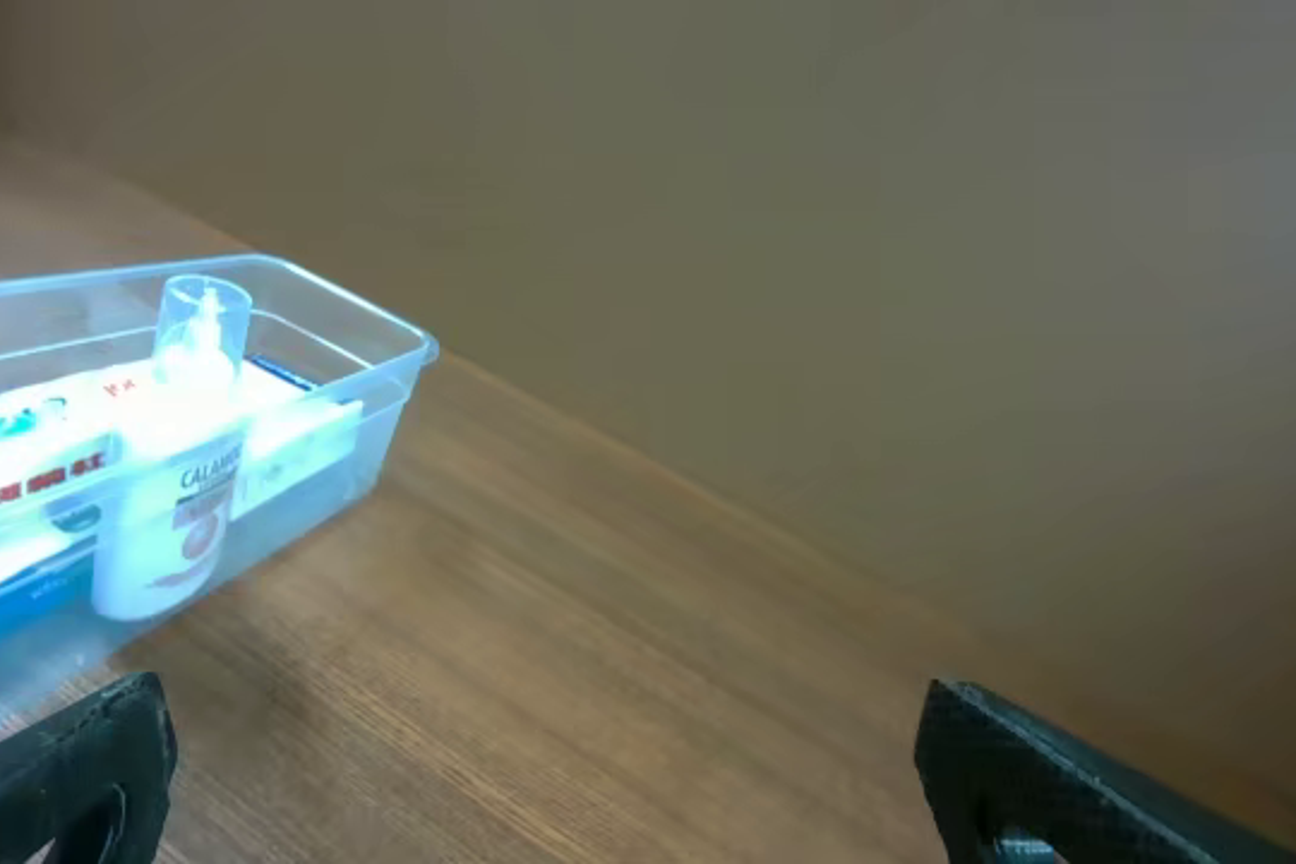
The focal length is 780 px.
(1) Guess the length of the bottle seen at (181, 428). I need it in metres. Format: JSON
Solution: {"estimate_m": 0.141}
